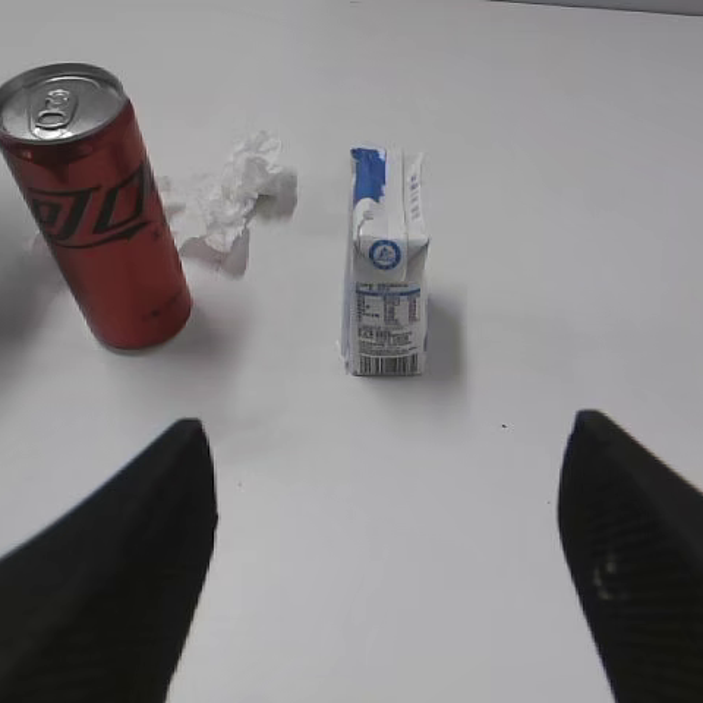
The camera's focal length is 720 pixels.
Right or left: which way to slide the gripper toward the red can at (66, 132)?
left

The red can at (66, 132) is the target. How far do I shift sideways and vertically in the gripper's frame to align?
4.9 inches to the left / 0.9 inches up

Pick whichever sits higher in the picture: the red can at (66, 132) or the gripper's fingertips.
the red can at (66, 132)

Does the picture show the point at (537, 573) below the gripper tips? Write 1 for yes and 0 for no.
1

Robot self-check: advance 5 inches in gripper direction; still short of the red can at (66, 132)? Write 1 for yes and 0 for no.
1

